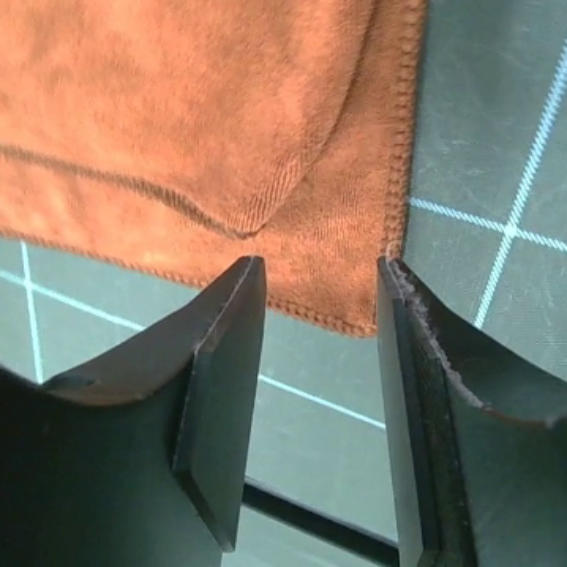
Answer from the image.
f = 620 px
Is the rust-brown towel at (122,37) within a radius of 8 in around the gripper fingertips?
Yes.

